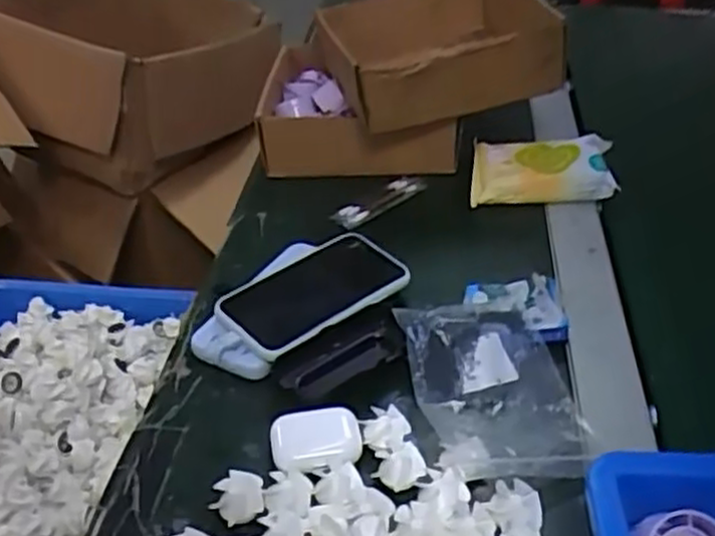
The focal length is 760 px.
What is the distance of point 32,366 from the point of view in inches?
32.32

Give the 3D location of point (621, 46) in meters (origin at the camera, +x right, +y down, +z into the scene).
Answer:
(0.448, -0.377, 1.314)

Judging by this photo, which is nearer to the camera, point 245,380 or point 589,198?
point 245,380

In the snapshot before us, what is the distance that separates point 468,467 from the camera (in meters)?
0.479

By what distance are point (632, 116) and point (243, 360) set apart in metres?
1.073

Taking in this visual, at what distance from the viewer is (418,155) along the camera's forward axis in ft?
2.578

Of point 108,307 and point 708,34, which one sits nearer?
point 108,307

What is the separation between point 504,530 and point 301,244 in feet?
1.035

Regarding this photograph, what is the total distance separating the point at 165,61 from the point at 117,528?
3.165 feet

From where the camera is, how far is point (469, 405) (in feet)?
1.759

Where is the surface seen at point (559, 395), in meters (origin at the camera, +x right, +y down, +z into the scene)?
(0.143, 0.091, 0.547)

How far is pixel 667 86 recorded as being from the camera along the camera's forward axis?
1381mm

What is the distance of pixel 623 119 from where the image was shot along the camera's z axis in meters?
1.398

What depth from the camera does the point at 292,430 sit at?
51.9 centimetres

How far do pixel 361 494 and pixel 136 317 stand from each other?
0.568 meters

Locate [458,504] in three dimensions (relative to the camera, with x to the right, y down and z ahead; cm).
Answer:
(6.1, 14.3, 46.3)

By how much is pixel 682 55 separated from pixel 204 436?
1164 mm

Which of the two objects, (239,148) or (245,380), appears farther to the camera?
(239,148)

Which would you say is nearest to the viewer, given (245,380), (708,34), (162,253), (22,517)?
(245,380)

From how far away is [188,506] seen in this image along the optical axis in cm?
47.8

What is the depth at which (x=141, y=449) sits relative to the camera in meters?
0.523

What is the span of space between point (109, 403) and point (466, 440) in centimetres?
46.0

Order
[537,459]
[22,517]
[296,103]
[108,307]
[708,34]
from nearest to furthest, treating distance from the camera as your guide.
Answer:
[537,459]
[22,517]
[296,103]
[108,307]
[708,34]
